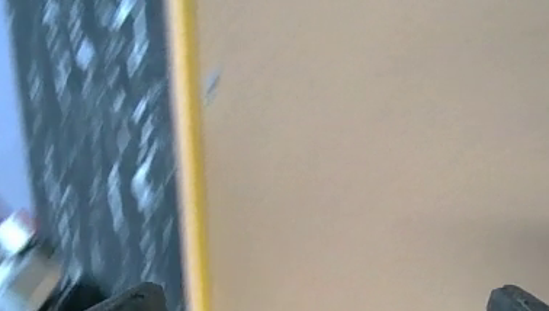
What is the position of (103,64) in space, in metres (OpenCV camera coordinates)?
(-0.141, -0.075, 0.564)

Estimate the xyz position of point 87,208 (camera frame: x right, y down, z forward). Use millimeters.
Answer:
(-175, 52, 620)

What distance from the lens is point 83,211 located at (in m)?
0.63

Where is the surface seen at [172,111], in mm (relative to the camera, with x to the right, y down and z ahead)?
(-74, -31, 486)

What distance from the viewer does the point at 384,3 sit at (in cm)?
32.0

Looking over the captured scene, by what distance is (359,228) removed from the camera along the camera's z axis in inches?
13.43

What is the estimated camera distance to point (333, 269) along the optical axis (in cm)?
35.8

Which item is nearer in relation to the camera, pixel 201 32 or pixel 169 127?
pixel 201 32

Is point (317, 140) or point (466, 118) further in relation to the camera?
point (317, 140)

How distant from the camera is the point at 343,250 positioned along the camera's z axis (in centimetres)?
35.1

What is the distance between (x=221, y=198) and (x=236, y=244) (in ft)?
0.11

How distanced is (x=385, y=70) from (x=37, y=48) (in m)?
0.46

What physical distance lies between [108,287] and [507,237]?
433 millimetres

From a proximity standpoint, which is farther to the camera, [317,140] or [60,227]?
[60,227]

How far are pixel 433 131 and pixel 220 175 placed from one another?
0.18 metres

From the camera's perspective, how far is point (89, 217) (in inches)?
24.50

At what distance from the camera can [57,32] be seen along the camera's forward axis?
63.0 cm

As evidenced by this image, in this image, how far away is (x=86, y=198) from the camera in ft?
2.04

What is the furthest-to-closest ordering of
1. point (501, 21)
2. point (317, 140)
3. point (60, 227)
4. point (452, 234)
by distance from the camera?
point (60, 227) > point (317, 140) > point (452, 234) > point (501, 21)

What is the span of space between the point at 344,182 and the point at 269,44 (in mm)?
101

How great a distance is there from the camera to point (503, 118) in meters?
0.27

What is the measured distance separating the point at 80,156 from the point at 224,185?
0.24m

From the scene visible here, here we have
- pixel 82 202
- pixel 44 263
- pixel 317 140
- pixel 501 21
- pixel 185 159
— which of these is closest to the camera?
pixel 501 21
